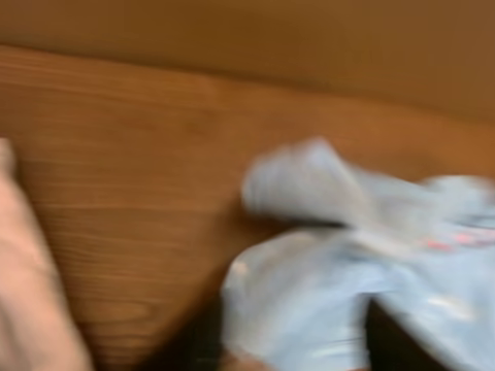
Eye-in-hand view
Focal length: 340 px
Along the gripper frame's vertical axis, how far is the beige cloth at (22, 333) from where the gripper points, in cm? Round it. Down 12 centimeters
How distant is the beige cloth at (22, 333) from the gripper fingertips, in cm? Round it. Around 25 centimeters
